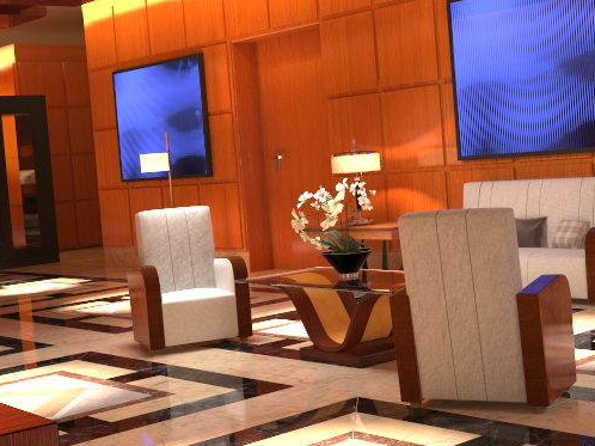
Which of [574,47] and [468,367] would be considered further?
[574,47]

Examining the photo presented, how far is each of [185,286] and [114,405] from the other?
1.99m

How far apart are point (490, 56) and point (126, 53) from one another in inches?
239

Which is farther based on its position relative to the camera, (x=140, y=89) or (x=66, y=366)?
(x=140, y=89)

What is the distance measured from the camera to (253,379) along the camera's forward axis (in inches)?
243

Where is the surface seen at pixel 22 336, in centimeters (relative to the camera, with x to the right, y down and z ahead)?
(-222, 91, 865)

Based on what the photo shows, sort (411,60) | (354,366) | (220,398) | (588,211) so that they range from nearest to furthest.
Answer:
1. (220,398)
2. (354,366)
3. (588,211)
4. (411,60)

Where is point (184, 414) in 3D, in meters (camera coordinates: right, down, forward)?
(-0.57, 0.98, 5.45)

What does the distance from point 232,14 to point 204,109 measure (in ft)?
3.89

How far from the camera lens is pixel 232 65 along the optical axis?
39.7 feet

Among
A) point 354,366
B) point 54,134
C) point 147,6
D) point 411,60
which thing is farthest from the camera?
point 54,134

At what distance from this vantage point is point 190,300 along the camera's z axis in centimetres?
732

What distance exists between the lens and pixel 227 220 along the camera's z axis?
40.6ft

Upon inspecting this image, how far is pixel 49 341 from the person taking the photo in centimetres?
827

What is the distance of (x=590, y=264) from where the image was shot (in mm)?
7714

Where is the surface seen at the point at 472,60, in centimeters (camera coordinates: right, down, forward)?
(155, -143, 927)

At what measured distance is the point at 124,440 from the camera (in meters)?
5.02

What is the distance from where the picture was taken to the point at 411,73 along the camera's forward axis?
991 cm

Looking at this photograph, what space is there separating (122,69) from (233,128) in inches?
92.9

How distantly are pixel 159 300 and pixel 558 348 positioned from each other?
314cm

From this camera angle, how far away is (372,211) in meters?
10.5

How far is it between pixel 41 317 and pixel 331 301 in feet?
12.7

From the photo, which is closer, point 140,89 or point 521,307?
point 521,307
